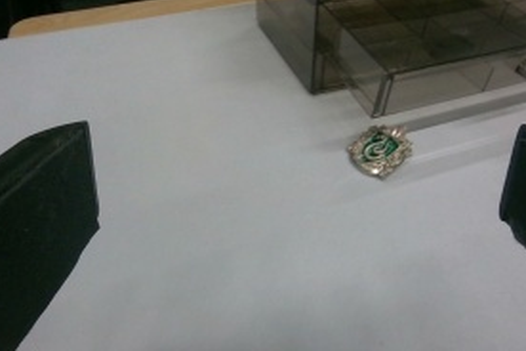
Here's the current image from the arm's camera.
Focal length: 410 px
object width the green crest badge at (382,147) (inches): 1.5
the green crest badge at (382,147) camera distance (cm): 25.4
